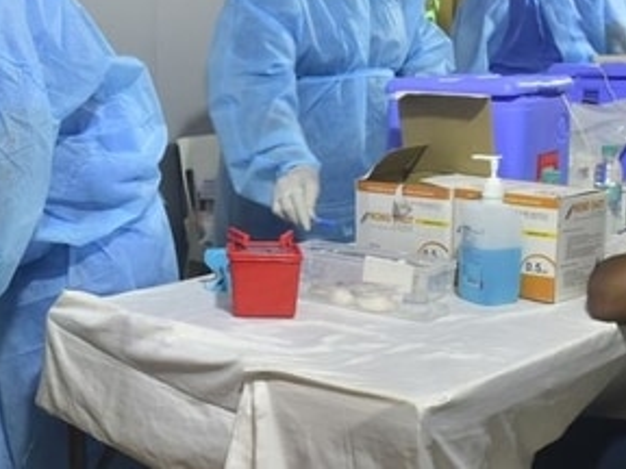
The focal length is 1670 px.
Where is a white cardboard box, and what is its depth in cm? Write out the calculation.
Pixel: (546, 233)
Edge pixels: (437, 176), (594, 265)
Apparent span = √((594 − 437)² + (265 − 176)²) = 180 px
True span ≈ 25.1 cm
Depth = focal length × true span / apparent span = 1670 × 25.1 / 180 = 232.9 cm
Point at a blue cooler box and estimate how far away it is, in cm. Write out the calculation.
Pixel: (509, 120)
Edge pixels: (387, 85), (568, 137)
Apparent span = √((568 − 387)² + (137 − 85)²) = 188 px
True span ≈ 29.6 cm
Depth = focal length × true span / apparent span = 1670 × 29.6 / 188 = 262.9 cm
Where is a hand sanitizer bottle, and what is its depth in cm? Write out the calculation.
Pixel: (490, 246)
Edge pixels: (490, 155), (490, 305)
Apparent span = 305 − 155 = 150 px
True span ≈ 20.8 cm
Depth = focal length × true span / apparent span = 1670 × 20.8 / 150 = 231.6 cm
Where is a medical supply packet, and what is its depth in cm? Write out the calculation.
Pixel: (377, 281)
Edge pixels: (303, 268), (451, 292)
Apparent span = √((451 − 303)² + (292 − 268)²) = 150 px
True span ≈ 20.9 cm
Depth = focal length × true span / apparent span = 1670 × 20.9 / 150 = 232.7 cm
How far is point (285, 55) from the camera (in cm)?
306.0
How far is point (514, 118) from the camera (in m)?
2.592
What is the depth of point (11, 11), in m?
2.366
